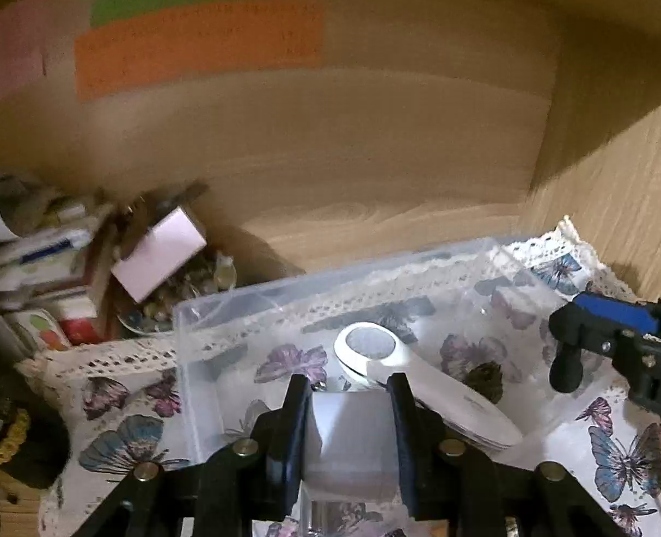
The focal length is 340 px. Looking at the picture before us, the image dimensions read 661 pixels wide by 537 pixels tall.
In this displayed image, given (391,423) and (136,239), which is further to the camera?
(136,239)

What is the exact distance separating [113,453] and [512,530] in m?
0.256

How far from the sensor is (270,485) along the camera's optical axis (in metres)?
0.065

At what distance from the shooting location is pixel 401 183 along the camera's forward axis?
0.346 meters

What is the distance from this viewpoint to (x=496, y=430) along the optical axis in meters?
0.178

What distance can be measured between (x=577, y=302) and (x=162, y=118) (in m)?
0.326

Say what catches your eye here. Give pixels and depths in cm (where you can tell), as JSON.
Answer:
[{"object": "clear bin", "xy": [219, 319]}, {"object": "butterfly cloth", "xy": [616, 454], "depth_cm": 16.2}, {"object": "white magnifier", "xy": [440, 394], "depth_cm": 19.4}, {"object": "white block", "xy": [355, 438], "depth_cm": 9.0}]

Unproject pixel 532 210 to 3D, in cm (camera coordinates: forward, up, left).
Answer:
(41.5, 9.0, -28.7)

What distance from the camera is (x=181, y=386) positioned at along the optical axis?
0.477ft

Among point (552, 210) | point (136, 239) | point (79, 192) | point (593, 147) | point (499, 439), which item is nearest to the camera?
point (499, 439)

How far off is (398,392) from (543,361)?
0.226 m

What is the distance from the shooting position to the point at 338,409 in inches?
3.95

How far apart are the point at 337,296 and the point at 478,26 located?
12.49 inches

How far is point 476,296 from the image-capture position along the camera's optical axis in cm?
31.5

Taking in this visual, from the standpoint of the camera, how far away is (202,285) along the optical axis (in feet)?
0.803

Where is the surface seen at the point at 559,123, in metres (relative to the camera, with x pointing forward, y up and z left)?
(0.332, 0.199, -0.293)

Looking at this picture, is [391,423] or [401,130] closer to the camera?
[391,423]

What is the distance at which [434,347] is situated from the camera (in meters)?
0.261
